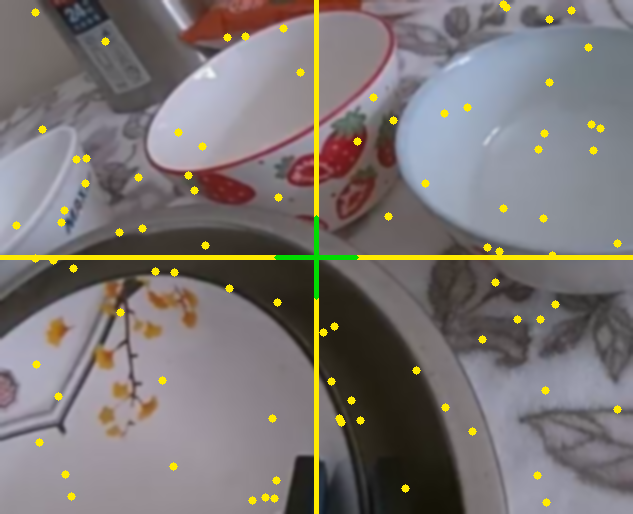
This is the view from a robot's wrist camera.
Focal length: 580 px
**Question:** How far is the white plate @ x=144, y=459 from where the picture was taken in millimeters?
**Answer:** 167

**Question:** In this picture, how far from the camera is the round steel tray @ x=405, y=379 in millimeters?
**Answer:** 120

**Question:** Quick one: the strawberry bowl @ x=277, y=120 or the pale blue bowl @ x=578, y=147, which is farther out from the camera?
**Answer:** strawberry bowl

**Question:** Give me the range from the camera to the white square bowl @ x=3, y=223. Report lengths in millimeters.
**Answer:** 332

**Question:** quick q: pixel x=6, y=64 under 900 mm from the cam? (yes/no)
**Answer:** yes

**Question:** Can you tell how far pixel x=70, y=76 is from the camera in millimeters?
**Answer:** 604

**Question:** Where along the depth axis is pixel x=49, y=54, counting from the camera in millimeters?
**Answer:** 584

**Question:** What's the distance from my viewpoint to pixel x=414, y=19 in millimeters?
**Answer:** 341

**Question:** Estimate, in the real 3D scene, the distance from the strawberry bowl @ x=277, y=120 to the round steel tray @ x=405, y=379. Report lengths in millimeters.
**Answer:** 199

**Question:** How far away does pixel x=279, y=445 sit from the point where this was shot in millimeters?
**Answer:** 140

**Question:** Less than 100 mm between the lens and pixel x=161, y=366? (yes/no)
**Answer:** no

